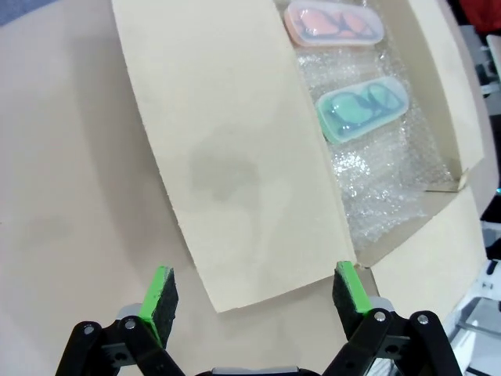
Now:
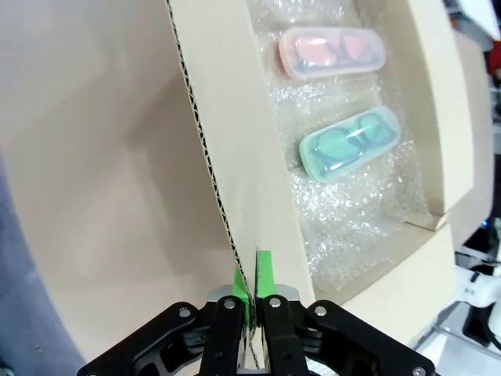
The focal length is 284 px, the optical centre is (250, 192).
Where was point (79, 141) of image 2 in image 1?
out of view
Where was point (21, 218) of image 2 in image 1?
out of view
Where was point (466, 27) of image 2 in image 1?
out of view
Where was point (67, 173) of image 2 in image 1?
out of view
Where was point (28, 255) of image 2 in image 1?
out of view
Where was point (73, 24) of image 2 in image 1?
out of view
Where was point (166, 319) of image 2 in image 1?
on the gripper
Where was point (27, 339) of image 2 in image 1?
out of view
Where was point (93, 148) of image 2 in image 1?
out of view
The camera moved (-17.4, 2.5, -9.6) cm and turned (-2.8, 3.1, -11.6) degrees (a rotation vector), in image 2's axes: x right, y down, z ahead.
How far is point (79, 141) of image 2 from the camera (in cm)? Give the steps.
Same point in image 1: out of view, so can't triangulate
Depth by eye ≈ 23.0 cm
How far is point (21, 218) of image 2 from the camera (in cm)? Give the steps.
Same point in image 1: out of view, so can't triangulate
Depth by eye ≈ 21.3 cm
